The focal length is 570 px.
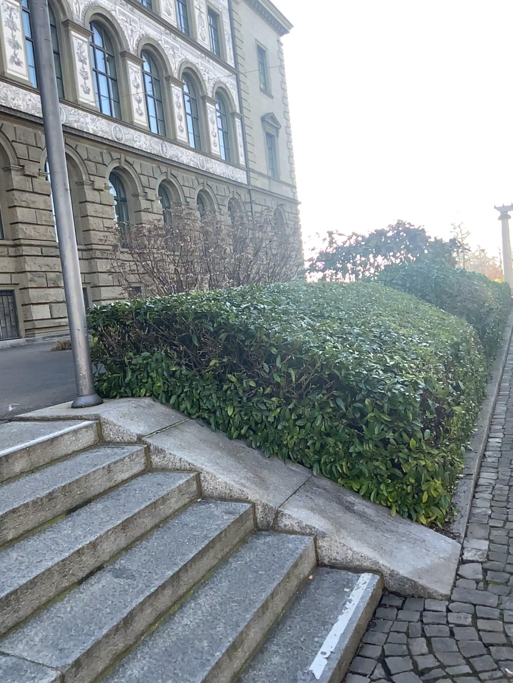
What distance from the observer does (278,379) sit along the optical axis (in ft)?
11.8

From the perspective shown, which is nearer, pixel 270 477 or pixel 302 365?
pixel 270 477

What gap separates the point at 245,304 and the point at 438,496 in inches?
72.0

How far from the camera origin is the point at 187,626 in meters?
2.17

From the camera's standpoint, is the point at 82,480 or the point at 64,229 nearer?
the point at 82,480

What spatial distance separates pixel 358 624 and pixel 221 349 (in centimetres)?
189

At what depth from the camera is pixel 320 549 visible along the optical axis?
9.44 ft

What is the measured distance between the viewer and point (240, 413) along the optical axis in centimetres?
366

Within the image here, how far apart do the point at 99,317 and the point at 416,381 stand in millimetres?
2321

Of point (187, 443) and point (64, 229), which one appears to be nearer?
point (187, 443)

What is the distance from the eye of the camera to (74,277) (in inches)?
151

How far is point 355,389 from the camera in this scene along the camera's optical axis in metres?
3.47

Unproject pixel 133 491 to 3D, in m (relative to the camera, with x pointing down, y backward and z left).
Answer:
(0.80, -2.88, 0.62)

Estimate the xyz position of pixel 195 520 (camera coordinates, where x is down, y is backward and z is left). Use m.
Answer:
(0.94, -2.85, 0.30)

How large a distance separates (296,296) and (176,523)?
2342 mm

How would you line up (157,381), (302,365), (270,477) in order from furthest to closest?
(157,381) > (302,365) > (270,477)

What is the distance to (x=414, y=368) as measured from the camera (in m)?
3.81

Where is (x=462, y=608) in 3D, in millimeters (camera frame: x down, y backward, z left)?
(1255, -2592, -945)

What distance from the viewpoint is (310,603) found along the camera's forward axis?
8.38 feet

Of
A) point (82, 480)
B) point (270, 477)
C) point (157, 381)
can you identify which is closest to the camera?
point (82, 480)

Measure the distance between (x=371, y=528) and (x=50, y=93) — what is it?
338 centimetres

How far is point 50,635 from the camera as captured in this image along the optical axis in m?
1.94

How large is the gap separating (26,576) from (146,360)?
203 cm
